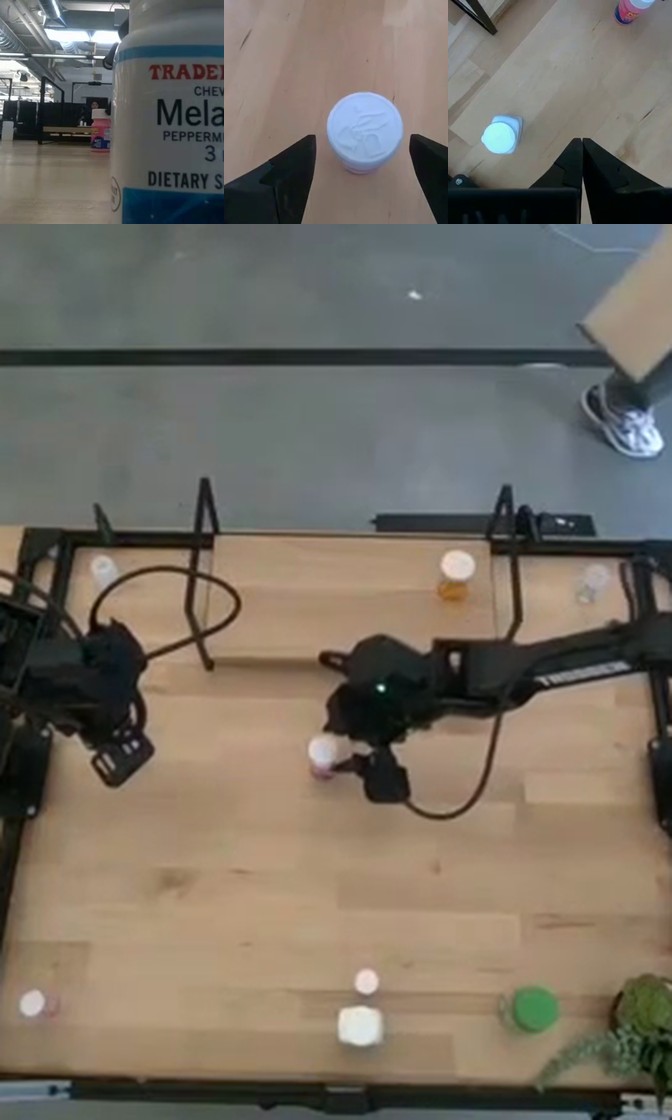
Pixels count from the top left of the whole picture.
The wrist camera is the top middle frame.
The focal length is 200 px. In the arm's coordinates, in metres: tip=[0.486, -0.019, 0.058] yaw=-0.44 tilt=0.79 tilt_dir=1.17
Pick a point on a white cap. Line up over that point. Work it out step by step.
White cap: at (364, 131)
Going straight down, the gripper lands at: (365, 144)
Error right in the picture ≈ 0.000 m
Error up in the picture ≈ 0.003 m
Picture right, in the arm's axes = (cos(yaw), sin(yaw)) = (cos(-0.44), sin(-0.44)) = (0.905, -0.426)
Picture up, in the arm's axes = (-sin(yaw), cos(yaw)) = (0.426, 0.905)
Move = error right * picture right + error up * picture up = 0.000 * (0.905, -0.426) + 0.003 * (0.426, 0.905) = (0.001, 0.003) m
Goal = tip + move = (0.486, -0.019) + (0.001, 0.003) = (0.487, -0.016) m
Distance to move = sqrt(0.001^2 + 0.003^2) = 0.003 m
Already lined up (within 0.02 m)? 0.003 < 0.02, so yes
